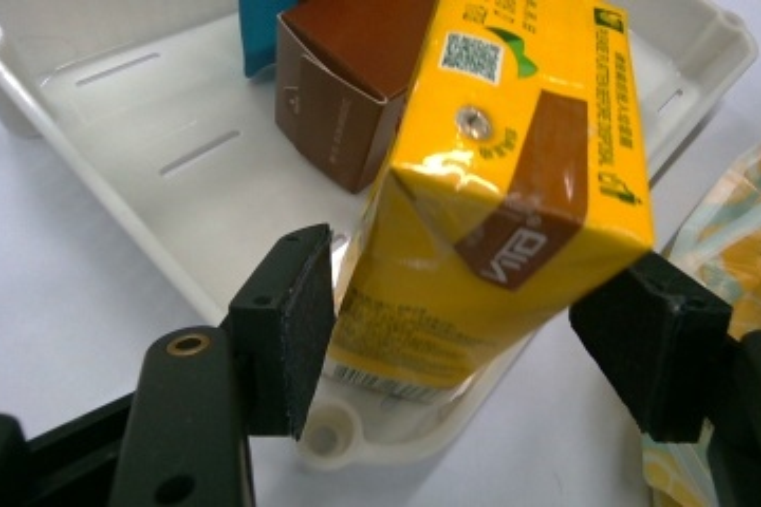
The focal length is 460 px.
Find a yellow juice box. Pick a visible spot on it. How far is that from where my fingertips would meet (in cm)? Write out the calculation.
Where the fingertips would meet: pixel (449, 279), depth ~ 11.2 cm
Yellow juice box: pixel (489, 199), depth ~ 6.2 cm
Forward = object depth - fingertip depth = 6.2 - 11.2 = -5.0 cm
Right of the fingertips ~ 0.1 cm
Down from the fingertips ~ -1.4 cm
Distance = sqrt(forward**2 + right**2 + down**2) = sqrt((-5.0)**2 + 0.1**2 + (-1.4)**2) = 5.2 cm
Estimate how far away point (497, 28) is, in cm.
7.8
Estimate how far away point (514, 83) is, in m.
0.068
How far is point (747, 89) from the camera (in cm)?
30.2
